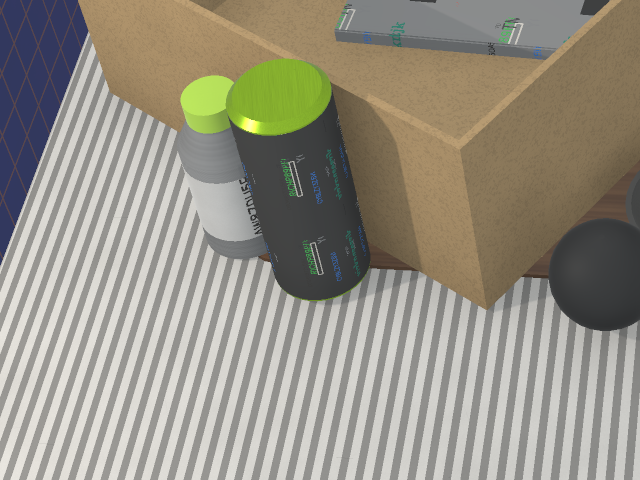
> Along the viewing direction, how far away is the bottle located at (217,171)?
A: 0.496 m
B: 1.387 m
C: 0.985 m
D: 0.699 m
C: 0.985 m
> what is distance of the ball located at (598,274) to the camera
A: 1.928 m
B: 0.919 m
B: 0.919 m
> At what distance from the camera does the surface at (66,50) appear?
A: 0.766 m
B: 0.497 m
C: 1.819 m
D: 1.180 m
C: 1.819 m
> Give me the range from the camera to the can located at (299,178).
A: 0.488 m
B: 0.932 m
B: 0.932 m
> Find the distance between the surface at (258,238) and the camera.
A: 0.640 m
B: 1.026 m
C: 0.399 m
B: 1.026 m
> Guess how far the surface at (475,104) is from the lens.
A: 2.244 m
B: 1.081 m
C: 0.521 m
B: 1.081 m
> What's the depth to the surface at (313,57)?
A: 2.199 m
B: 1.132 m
B: 1.132 m
